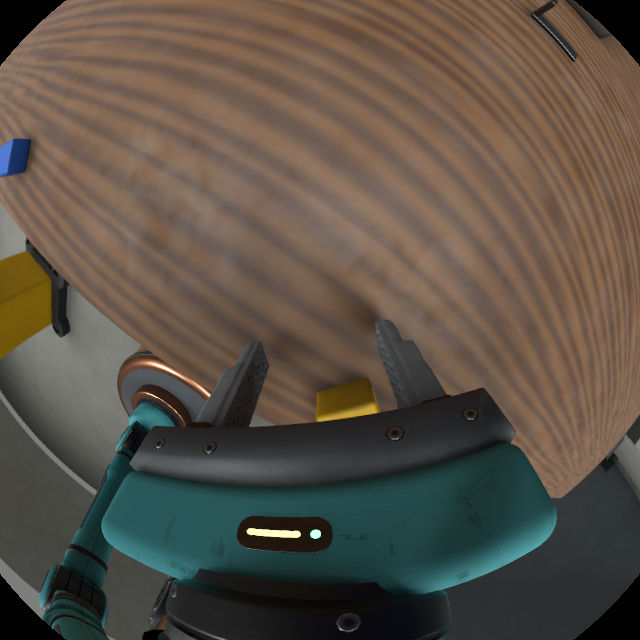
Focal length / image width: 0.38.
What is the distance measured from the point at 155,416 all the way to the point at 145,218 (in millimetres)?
797

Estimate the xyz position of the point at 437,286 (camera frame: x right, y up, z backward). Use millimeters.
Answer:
(77, 22, -148)

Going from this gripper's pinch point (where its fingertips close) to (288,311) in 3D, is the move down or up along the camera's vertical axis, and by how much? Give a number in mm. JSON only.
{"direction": "up", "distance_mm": 21}

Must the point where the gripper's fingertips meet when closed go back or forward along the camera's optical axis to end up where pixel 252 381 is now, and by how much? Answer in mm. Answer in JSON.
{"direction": "back", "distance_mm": 26}

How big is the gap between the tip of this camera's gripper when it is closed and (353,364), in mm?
36

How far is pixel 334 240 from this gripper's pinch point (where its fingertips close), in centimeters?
6.4

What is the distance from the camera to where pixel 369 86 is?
0.098 meters

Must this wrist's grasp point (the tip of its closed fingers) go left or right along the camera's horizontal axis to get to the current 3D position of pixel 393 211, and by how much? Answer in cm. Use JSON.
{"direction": "right", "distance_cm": 4.3}

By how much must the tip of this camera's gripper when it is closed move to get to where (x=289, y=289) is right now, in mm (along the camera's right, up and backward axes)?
(-19, 35, 0)

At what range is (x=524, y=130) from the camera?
3.77 inches

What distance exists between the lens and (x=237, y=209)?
13.2 cm

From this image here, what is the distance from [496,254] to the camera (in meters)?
0.137

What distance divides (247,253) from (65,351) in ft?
7.775

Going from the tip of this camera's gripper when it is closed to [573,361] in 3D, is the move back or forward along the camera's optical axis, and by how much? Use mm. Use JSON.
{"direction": "forward", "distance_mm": 23}

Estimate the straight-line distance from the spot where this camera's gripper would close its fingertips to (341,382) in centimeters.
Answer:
4.5

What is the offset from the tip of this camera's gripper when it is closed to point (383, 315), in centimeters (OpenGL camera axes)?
(4.2, 1.9, -0.6)

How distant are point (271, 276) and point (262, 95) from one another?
11.8 centimetres

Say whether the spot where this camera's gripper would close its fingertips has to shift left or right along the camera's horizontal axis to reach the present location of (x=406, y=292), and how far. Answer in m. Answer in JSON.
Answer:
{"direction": "right", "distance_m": 0.056}

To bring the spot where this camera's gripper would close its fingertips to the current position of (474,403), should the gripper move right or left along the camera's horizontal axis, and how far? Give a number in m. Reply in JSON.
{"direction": "right", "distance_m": 0.042}

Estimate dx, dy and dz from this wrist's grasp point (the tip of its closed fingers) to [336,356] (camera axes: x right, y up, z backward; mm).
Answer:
(12, -10, -19)
